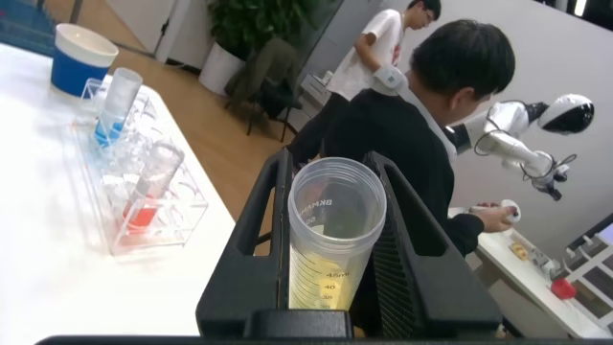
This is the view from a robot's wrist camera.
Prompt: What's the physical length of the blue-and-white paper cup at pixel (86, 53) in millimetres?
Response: 101 mm

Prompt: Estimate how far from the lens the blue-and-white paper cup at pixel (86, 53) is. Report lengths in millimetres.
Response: 440 mm

